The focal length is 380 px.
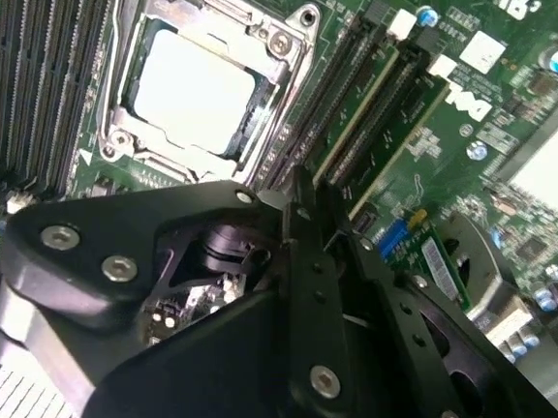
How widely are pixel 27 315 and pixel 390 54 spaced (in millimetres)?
136

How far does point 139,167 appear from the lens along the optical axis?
18.8 centimetres

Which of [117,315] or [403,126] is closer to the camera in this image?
[117,315]

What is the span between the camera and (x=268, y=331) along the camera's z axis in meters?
0.076

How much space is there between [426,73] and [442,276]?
7.7 cm

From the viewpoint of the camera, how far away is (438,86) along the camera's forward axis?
0.132 m

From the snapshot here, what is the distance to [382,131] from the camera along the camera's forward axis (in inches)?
6.33

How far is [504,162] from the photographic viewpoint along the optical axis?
17.2 cm

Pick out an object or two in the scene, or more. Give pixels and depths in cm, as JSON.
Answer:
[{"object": "CPU socket", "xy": [198, 81], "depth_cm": 15.7}]

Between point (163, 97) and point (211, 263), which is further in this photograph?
point (163, 97)

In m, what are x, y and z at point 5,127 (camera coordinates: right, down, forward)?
(-0.127, -0.038, 0.179)

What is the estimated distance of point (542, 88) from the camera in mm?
152

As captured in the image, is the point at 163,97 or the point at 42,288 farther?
the point at 163,97

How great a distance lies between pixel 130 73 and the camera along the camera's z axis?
0.160m

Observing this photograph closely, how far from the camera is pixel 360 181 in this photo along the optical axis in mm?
160

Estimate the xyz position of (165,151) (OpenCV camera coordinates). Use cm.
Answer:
(-5.2, -2.6, 17.6)

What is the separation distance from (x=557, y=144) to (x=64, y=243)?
0.180 metres

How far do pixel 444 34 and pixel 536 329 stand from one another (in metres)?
0.179
